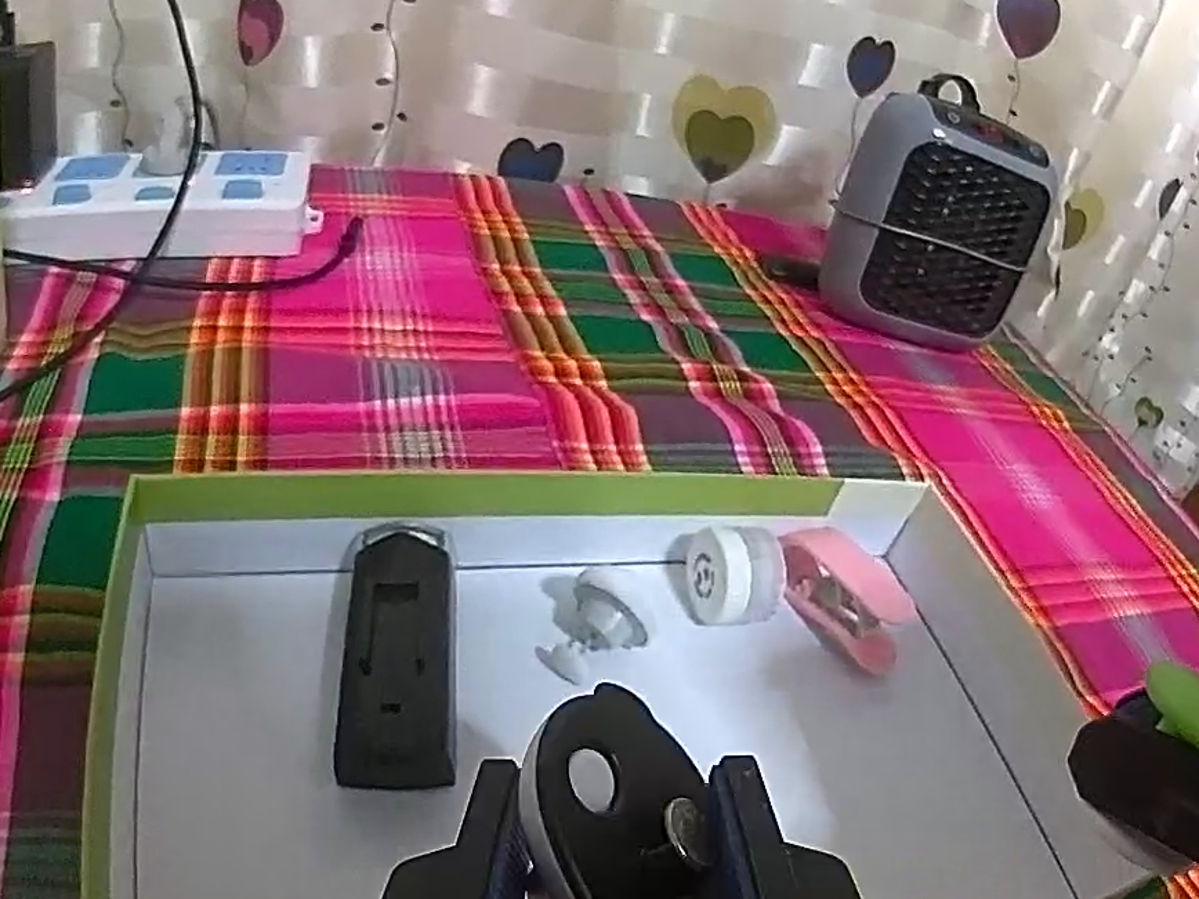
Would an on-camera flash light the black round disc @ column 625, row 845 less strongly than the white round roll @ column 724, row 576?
no

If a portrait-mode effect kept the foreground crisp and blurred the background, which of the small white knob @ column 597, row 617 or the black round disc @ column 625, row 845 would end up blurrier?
the small white knob

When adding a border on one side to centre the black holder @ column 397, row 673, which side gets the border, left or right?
left

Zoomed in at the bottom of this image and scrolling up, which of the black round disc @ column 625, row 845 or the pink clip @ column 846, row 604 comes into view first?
the black round disc

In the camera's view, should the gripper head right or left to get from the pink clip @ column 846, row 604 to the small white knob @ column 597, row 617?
left

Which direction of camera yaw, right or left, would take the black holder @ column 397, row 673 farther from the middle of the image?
right

